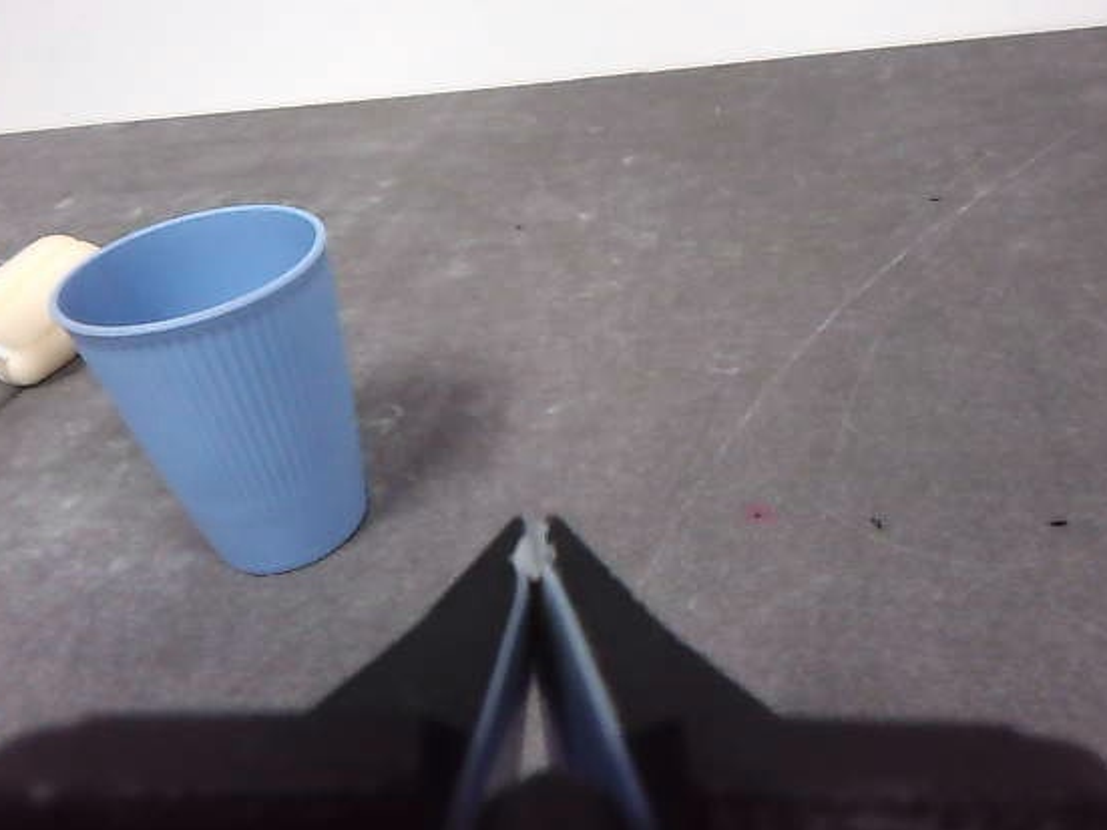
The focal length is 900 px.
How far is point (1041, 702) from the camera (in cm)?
22.8
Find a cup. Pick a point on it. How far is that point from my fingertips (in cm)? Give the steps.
Where the fingertips would meet: pixel (535, 540), depth: about 13.4 cm
Cup: pixel (230, 390), depth: about 26.3 cm
Ahead = object depth - fingertip depth = 26.3 - 13.4 = 12.9 cm
Right of the fingertips: about -8.9 cm
Down from the fingertips: about -1.8 cm
Straight-line distance = sqrt(ahead^2 + right^2 + down^2) = sqrt(12.9^2 + (-8.9)^2 + (-1.8)^2) = 15.8 cm
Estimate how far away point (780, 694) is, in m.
0.242
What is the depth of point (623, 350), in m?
0.393
